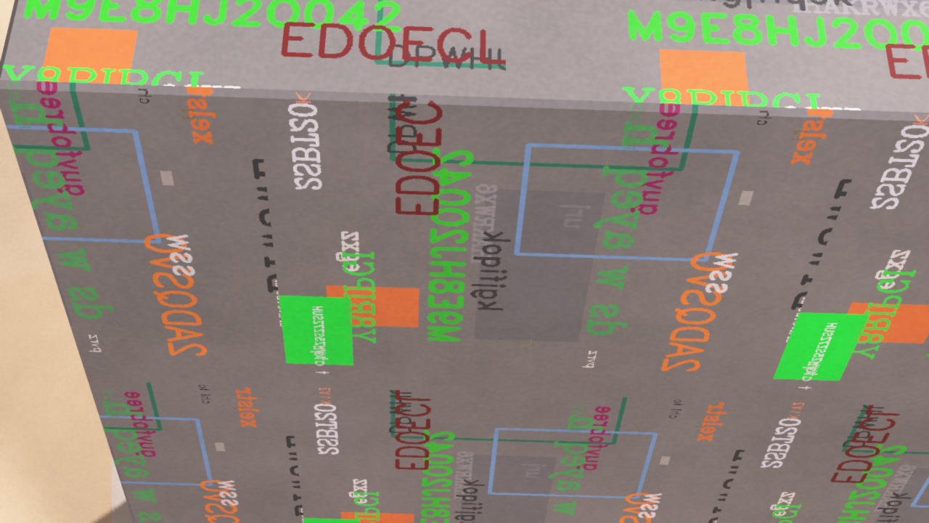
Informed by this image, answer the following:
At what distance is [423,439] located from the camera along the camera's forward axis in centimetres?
27.5

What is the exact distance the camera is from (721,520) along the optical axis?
0.983ft

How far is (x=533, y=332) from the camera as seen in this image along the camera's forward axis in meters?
0.245

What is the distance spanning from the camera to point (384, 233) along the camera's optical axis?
0.733 feet

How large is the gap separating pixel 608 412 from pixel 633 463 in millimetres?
19

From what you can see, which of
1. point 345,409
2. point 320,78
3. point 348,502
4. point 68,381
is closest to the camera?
point 320,78

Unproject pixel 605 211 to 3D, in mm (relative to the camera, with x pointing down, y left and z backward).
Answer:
(-7, -19, -218)

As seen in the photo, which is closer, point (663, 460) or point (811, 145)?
point (811, 145)

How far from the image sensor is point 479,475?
28.6cm

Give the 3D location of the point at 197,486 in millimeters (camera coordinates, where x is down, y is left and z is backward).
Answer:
(41, 49, -291)

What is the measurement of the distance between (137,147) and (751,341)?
0.099 metres

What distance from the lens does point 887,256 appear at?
0.226 metres

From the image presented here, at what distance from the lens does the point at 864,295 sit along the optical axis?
235mm

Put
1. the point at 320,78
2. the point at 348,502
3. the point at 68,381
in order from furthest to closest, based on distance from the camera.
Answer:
the point at 68,381 > the point at 348,502 > the point at 320,78

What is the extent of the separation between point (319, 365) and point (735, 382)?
6.7cm

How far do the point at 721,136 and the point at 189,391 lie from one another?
0.342ft

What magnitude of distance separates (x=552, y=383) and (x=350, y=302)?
1.55 inches

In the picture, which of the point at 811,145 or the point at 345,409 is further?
the point at 345,409

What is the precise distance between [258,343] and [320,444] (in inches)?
1.35

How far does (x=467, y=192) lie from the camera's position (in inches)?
8.46

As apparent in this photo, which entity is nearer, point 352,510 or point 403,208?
point 403,208

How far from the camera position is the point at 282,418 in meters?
0.269

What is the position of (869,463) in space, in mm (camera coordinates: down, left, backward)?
(35, -71, -279)
